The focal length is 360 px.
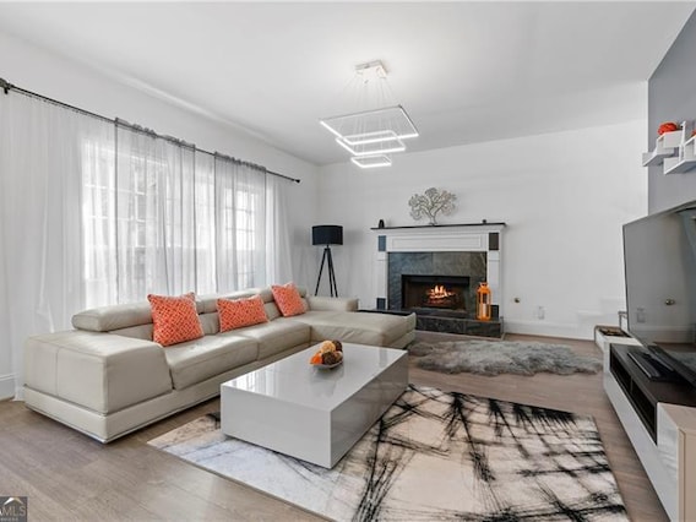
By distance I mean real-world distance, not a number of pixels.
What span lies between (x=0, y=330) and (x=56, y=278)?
49 cm

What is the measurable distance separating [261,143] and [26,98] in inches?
107

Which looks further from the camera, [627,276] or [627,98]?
[627,98]

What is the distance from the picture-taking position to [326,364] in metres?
2.35

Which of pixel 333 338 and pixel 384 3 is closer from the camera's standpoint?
pixel 384 3

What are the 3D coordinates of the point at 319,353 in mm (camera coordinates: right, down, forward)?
(-197, 630, 2443)

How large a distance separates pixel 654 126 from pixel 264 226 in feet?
14.3

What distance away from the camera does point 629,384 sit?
216 cm

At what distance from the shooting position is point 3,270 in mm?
2618

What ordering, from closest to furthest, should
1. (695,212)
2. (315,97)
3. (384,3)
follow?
(695,212), (384,3), (315,97)

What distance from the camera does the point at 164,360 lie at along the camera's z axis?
7.70 feet

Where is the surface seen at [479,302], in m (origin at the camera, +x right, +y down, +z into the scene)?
(1.84, 0.58, 5.07)

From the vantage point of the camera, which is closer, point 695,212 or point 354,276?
point 695,212

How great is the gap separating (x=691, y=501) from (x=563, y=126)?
4429 mm

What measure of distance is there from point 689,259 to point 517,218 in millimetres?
3531

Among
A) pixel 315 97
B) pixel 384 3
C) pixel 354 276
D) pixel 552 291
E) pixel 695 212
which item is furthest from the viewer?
pixel 354 276

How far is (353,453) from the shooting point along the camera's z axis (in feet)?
6.27

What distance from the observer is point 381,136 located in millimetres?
3159

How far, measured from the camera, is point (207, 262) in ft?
13.7

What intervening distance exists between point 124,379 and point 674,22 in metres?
4.29

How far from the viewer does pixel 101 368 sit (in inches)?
79.0

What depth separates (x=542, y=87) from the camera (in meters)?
3.50

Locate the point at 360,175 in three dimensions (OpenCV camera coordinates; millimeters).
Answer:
(216, -1454, 6149)
